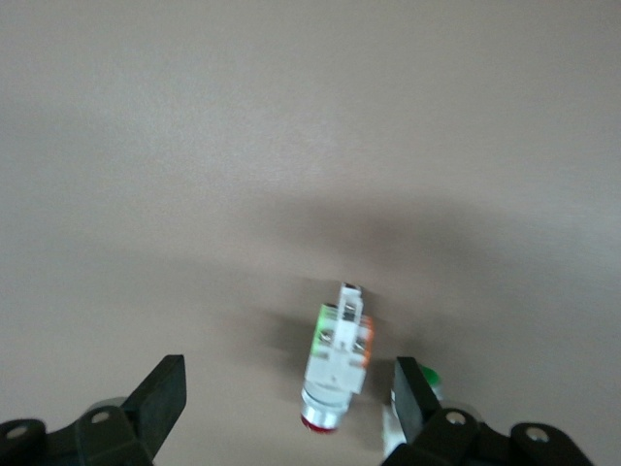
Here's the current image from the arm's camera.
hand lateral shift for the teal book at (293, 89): not in view
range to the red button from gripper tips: 44 mm
